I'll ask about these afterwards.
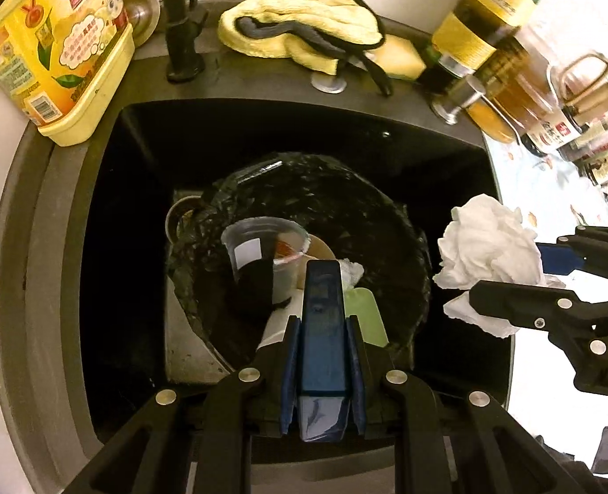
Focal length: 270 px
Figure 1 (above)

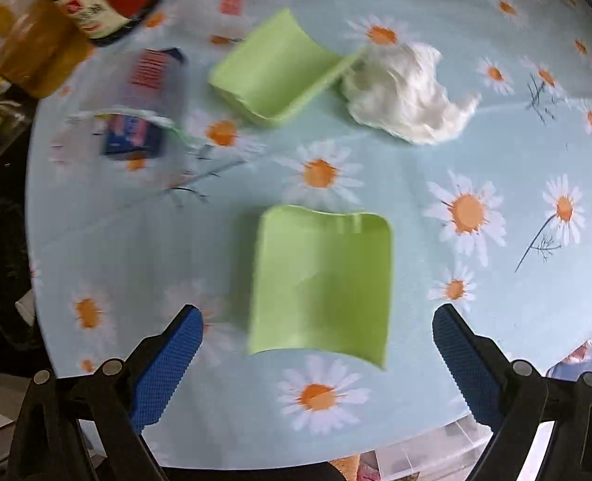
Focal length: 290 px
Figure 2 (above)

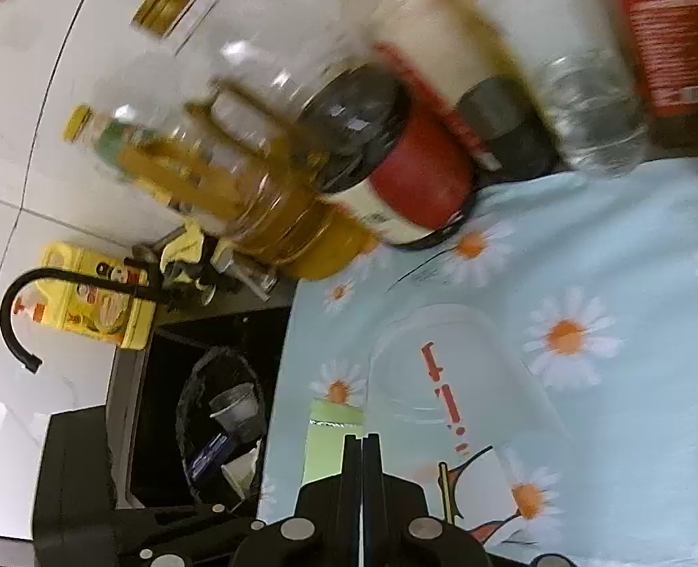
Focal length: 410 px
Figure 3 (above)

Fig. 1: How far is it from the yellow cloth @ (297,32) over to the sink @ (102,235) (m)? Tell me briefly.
approx 0.257 metres
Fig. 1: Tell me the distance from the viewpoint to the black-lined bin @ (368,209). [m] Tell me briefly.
Close to 0.302 metres.
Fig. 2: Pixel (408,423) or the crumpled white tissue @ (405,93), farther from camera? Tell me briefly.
It would be pixel (408,423).
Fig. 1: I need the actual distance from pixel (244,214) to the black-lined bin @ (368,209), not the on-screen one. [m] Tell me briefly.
About 0.144 metres apart.
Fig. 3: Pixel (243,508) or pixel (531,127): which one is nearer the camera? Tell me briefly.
That would be pixel (531,127).
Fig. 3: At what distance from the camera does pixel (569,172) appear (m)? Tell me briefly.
It's 0.250 metres away.
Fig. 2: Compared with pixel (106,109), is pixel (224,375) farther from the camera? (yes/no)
yes
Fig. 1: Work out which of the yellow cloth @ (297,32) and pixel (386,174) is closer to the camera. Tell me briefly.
The yellow cloth @ (297,32), by the look of it.
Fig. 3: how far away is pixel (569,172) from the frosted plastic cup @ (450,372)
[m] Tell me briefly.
My estimate is 0.163 metres.
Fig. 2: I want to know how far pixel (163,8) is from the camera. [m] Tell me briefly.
It's roughly 0.207 metres from the lens.
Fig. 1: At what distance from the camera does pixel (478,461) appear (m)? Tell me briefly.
Somewhere near 0.039 metres.
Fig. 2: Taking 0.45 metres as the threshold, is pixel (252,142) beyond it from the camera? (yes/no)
no
